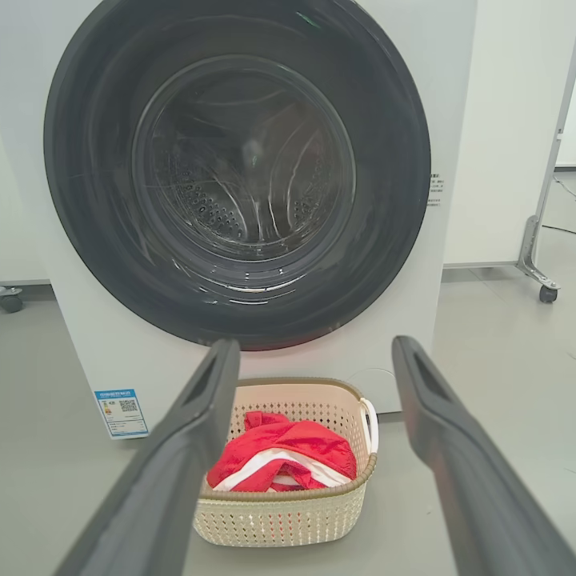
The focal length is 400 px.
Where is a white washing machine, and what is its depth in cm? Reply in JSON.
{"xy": [231, 129], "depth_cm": 49.1}
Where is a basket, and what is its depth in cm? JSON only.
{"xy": [310, 517], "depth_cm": 45.4}
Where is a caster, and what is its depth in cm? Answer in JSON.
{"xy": [10, 302], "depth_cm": 114.3}
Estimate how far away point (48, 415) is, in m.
0.747
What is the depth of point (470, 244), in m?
1.195
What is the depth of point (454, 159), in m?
0.511
